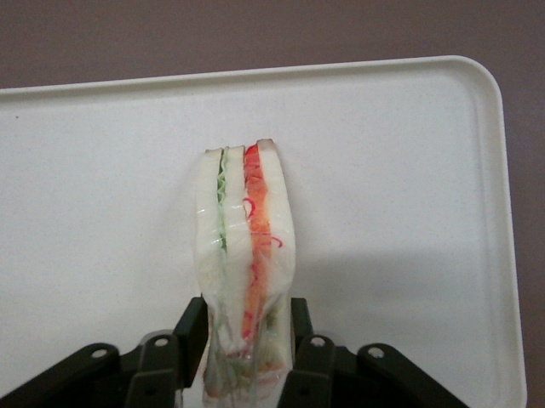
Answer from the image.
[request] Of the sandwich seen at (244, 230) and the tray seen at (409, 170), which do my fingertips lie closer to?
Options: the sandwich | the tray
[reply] the sandwich
